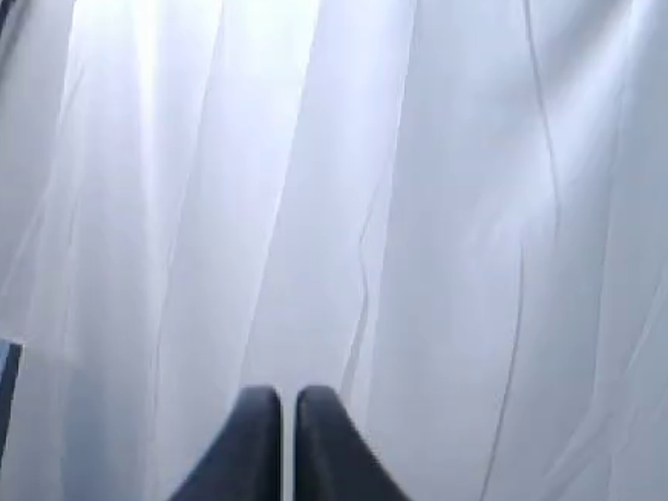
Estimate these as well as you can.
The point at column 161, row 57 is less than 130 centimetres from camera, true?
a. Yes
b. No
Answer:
a
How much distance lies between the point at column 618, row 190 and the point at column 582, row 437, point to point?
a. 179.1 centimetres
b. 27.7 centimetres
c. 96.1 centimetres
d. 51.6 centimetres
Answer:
b
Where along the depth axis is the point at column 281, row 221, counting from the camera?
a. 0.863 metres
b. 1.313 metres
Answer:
a
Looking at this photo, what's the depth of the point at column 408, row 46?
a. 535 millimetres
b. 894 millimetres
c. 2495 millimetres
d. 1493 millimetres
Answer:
b
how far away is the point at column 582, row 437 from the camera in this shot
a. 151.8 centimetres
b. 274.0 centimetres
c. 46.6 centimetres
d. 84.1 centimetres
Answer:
d
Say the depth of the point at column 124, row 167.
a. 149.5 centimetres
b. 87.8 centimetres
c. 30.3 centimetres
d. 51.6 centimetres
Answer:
b
